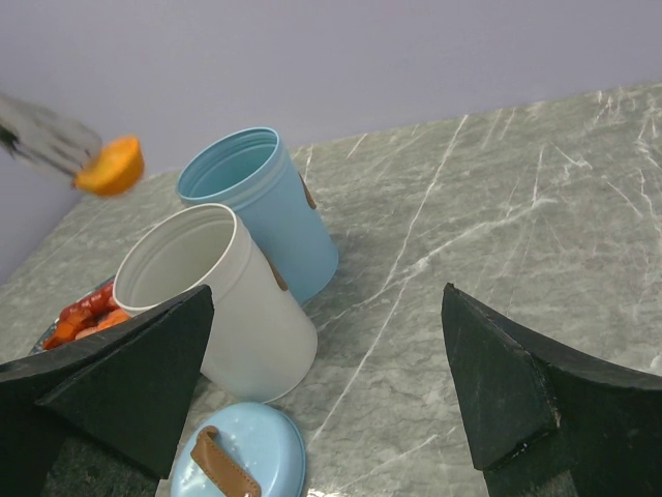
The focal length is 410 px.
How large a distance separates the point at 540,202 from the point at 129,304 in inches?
15.38

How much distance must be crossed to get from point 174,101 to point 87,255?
29.3cm

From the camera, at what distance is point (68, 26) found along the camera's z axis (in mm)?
620

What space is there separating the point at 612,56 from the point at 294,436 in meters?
0.54

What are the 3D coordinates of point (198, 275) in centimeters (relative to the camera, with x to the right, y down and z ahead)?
(-12.6, 2.7, 36.4)

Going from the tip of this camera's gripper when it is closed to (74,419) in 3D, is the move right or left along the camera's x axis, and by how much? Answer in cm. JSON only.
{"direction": "left", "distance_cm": 4.3}

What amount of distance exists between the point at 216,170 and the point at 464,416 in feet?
1.20

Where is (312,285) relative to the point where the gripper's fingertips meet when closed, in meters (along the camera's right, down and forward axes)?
(-0.022, 0.023, 0.281)

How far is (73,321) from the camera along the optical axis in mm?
493

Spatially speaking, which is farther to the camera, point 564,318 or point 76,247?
point 76,247

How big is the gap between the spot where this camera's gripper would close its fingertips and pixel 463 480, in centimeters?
20.6

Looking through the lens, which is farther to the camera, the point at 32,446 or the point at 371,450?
the point at 371,450

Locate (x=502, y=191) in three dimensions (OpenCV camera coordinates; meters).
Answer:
(0.180, -0.061, 0.446)

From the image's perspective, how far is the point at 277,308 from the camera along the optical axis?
0.33 meters

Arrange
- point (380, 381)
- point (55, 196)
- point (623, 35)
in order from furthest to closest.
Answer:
point (55, 196)
point (623, 35)
point (380, 381)

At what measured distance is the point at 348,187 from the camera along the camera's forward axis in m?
0.55

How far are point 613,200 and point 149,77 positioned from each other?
67.0 cm

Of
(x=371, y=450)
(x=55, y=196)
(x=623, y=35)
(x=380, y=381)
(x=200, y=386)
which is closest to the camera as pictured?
(x=371, y=450)

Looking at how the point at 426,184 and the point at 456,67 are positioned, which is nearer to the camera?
the point at 426,184

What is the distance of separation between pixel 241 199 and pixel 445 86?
35.6cm

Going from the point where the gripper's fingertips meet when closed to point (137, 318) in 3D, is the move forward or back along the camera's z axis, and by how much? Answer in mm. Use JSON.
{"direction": "back", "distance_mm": 41}

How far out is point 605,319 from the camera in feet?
1.03

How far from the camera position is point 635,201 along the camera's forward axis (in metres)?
0.38

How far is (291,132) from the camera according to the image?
664 mm

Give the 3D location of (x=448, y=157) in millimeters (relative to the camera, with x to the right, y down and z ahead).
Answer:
(140, -113, 518)

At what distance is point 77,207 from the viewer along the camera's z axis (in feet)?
2.70

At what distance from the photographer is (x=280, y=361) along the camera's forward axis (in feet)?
1.13
